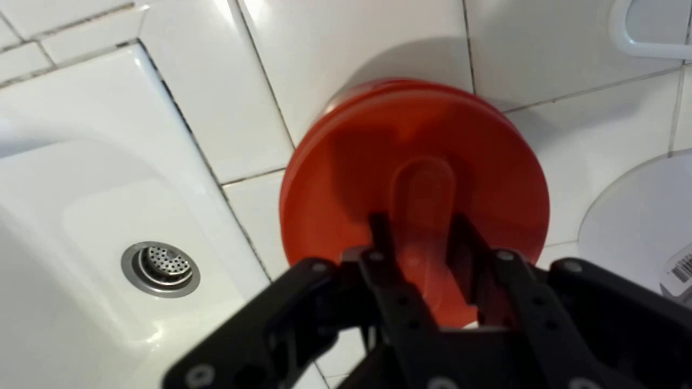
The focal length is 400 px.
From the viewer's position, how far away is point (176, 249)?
57.4cm

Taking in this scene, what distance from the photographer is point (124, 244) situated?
22.12 inches

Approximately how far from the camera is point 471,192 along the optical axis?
0.165m

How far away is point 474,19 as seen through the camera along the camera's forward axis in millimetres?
202

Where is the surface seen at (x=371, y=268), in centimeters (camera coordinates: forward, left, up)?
(12.0, -0.7, -2.2)

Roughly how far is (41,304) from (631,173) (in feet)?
2.284

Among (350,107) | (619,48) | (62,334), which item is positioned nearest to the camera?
(350,107)

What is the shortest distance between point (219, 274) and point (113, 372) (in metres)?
0.230

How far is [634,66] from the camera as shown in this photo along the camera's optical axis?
21.4 cm

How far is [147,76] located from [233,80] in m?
0.049

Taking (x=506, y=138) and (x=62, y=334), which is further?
(x=62, y=334)

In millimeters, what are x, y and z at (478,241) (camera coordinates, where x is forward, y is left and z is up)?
(140, -46, -16)

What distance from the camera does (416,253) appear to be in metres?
0.165

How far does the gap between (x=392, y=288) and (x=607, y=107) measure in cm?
20.0

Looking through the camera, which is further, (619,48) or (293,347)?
(619,48)

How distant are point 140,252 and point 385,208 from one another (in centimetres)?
52.4

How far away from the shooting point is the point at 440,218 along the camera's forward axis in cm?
15.9

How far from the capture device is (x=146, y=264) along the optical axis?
594mm

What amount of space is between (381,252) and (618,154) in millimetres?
197

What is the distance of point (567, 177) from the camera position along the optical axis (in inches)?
10.00

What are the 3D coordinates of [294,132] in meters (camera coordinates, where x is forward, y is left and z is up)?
(0.240, 0.032, 0.038)

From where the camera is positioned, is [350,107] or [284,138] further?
[284,138]

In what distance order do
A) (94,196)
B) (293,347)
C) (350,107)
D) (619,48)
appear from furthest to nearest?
(94,196) → (619,48) → (350,107) → (293,347)
